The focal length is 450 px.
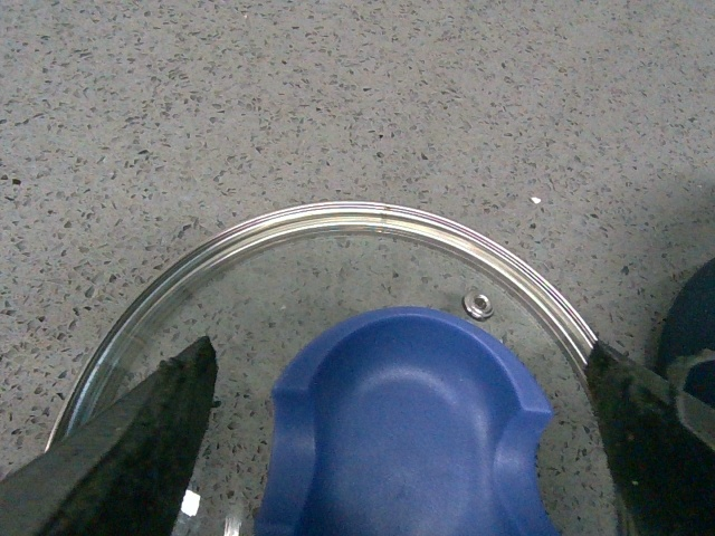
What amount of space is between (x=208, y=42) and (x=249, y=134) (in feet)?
0.169

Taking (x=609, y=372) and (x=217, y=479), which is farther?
(x=217, y=479)

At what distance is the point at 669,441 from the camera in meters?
0.077

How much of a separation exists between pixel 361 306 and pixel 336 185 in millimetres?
47

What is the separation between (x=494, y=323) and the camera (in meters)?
0.148

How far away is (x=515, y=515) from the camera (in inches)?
3.16

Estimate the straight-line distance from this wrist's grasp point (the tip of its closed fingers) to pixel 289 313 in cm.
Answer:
4.9

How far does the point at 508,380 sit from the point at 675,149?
181 mm

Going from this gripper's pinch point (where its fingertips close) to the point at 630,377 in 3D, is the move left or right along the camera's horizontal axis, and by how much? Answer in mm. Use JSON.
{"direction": "right", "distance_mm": 43}

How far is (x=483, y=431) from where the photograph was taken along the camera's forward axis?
0.087 m

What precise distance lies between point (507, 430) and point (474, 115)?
14.5cm

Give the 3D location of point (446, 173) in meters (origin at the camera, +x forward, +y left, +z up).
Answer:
(0.173, -0.035, 0.040)

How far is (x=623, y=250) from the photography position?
17.2 cm

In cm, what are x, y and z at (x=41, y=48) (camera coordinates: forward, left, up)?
(17.0, 12.1, 8.7)

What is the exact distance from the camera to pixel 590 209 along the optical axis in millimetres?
178

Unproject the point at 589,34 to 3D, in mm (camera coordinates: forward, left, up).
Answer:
(228, -120, 125)

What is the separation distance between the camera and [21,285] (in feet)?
0.431

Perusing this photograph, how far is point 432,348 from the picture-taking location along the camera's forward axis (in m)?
0.088

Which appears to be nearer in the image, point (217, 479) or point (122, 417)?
point (122, 417)

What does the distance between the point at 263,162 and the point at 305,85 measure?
0.043m

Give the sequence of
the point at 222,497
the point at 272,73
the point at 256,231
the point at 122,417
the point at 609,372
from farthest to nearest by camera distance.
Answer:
the point at 272,73 > the point at 256,231 > the point at 222,497 > the point at 609,372 > the point at 122,417

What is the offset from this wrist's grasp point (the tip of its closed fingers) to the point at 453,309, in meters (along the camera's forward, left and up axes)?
(0.047, -0.022, 0.007)

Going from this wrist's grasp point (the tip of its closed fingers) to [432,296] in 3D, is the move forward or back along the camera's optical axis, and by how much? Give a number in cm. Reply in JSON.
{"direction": "forward", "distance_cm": 4.8}

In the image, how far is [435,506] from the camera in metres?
0.083

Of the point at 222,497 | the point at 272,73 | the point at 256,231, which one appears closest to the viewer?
the point at 222,497

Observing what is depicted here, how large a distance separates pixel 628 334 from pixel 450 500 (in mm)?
109

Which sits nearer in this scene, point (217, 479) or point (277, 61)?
point (217, 479)
